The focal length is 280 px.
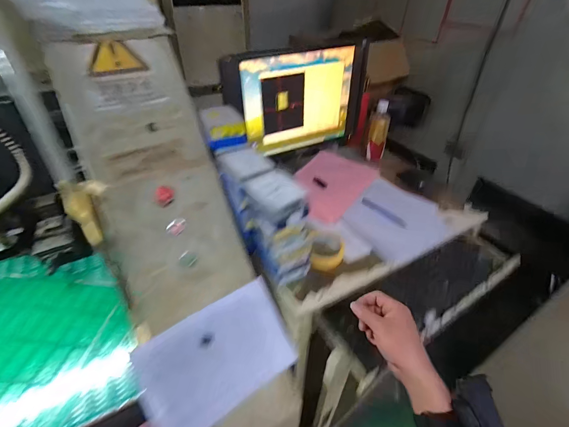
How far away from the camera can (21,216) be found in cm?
90.9

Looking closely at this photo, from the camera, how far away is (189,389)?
563 mm

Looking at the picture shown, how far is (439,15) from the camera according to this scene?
136.6cm

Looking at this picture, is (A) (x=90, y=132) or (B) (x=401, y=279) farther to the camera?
(B) (x=401, y=279)

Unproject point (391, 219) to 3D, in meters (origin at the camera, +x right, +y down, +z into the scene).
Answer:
(0.274, 0.016, 0.720)

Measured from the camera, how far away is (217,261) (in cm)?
62.9

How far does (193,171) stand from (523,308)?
160.4 cm

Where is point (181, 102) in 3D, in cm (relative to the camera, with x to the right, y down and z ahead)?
(-23.1, -25.0, 63.3)

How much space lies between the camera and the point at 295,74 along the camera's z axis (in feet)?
2.426

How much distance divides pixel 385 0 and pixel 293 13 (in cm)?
58.2

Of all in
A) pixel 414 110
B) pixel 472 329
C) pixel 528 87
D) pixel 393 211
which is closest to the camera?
pixel 393 211

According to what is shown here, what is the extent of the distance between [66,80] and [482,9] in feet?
5.094

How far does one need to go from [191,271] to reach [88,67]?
46.6 cm

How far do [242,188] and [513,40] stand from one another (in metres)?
1.367

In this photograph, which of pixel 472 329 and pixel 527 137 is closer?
pixel 527 137

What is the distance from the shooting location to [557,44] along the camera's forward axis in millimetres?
1056

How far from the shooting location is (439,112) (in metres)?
1.511

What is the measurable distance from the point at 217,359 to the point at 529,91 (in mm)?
1559

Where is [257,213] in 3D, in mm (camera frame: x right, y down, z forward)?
(-51, 0, 528)

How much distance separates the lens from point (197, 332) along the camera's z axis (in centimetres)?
58.4

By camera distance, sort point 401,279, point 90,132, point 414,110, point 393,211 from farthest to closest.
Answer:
point 414,110
point 393,211
point 401,279
point 90,132

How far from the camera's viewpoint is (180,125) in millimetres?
636

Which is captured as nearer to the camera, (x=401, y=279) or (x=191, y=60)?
(x=401, y=279)
